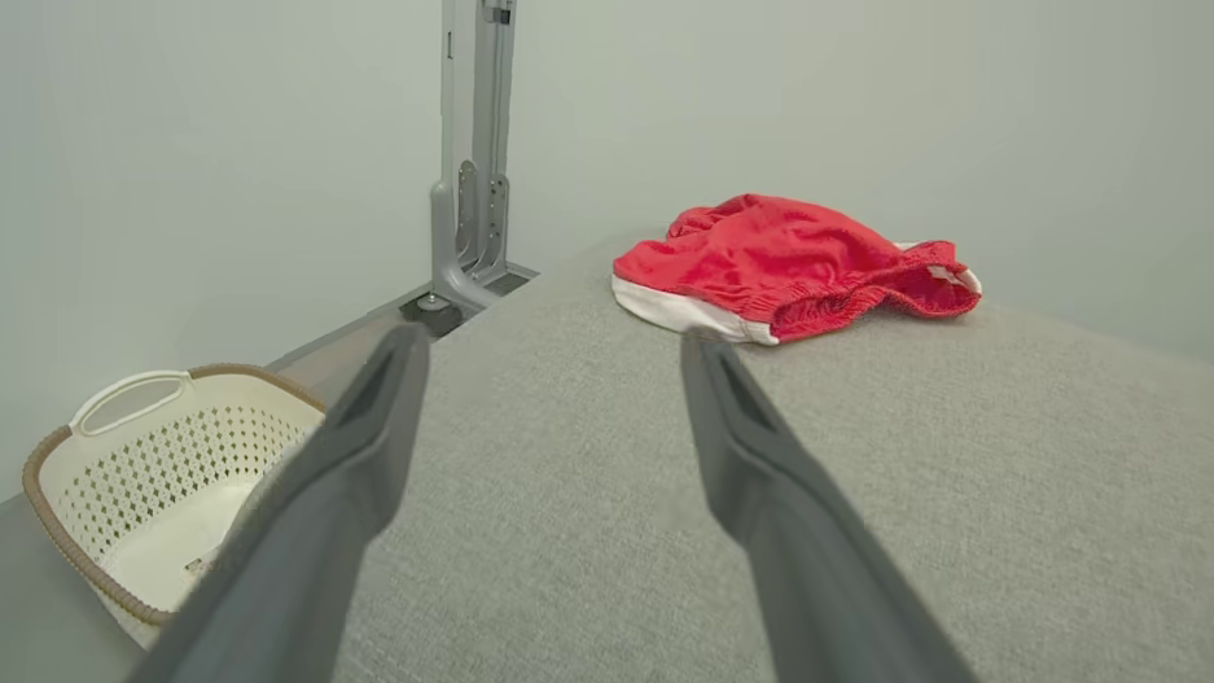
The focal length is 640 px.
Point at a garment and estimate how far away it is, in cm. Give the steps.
Position in the image: (793, 267)
Endpoints: (628, 250), (979, 300)
Apparent span = √((979 - 628)² + (300 - 250)²) = 355 px
True span ≈ 23.0 cm
Depth = focal length · true span / apparent span = 640 · 23.0 / 355 = 41.5 cm
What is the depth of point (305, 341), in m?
0.756
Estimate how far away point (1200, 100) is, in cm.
54.9
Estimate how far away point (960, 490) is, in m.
0.274
